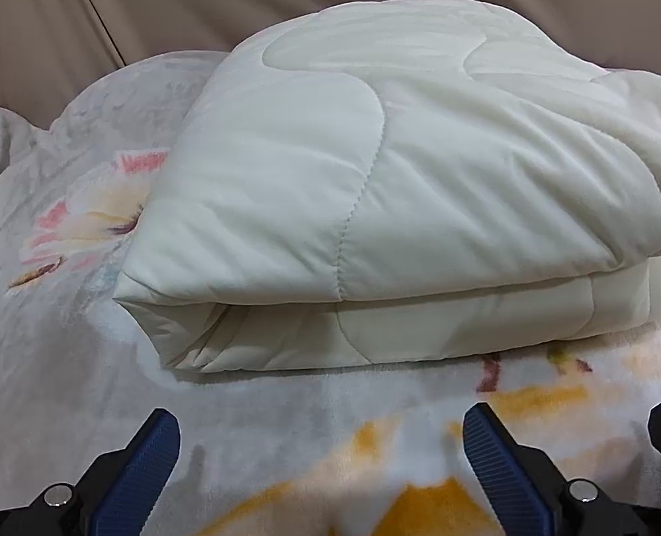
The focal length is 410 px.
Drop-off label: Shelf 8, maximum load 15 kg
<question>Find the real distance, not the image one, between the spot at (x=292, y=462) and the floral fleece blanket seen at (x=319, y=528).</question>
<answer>28 mm</answer>
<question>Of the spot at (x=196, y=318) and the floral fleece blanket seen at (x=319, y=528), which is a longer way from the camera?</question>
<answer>the spot at (x=196, y=318)</answer>
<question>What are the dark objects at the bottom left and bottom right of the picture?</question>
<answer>They are the black and blue fingers of a gripper.</answer>
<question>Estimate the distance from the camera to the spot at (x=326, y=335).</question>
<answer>156 mm</answer>
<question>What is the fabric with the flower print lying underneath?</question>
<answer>It is lying underneath a folded white quilt.</answer>
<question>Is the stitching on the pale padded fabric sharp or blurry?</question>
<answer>Sharp</answer>
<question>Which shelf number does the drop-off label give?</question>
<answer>Shelf 8</answer>
